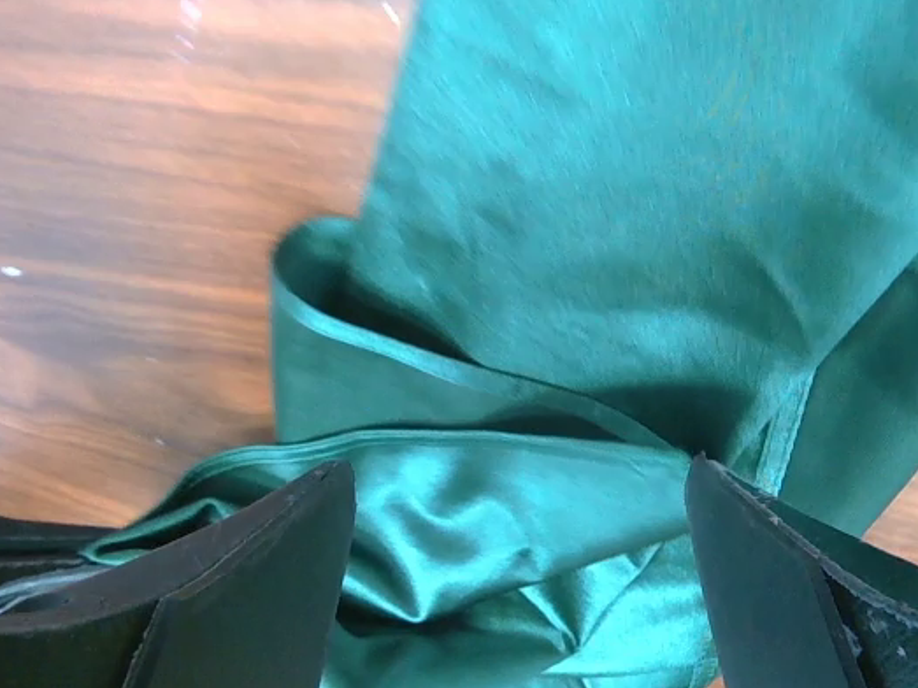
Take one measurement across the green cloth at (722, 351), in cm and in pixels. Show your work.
Actual size ≈ 16.7 cm
Endpoints: (382, 151), (916, 465)
Size in pixels = √((916 - 382)² + (465 - 151)²) = 619 px
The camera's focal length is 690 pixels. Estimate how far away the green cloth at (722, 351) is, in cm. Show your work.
Depth = focal length · actual size / size in pixels = 690 · 16.7 / 619 = 18.6 cm
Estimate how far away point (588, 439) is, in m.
0.21
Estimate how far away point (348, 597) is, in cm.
25.7
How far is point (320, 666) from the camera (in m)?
0.13
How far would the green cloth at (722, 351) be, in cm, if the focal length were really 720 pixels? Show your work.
Depth = focal length · actual size / size in pixels = 720 · 16.7 / 619 = 19.4 cm
